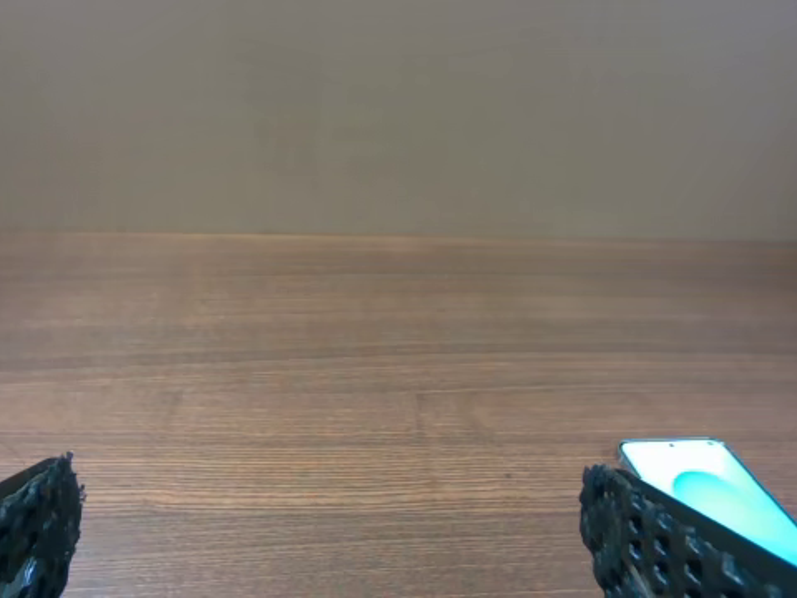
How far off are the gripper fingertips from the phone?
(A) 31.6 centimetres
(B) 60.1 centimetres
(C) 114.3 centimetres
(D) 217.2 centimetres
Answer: (A) 31.6 centimetres
